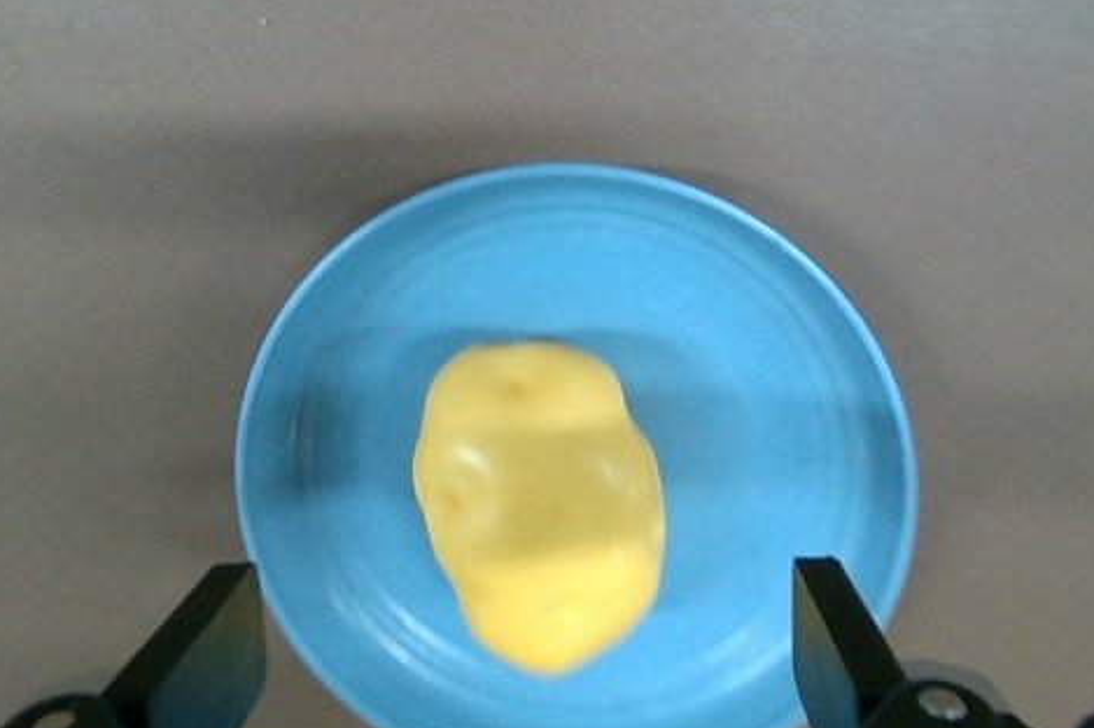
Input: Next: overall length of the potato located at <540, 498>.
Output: Judging from the image, the potato located at <540, 498> is about 8.7 centimeters long.
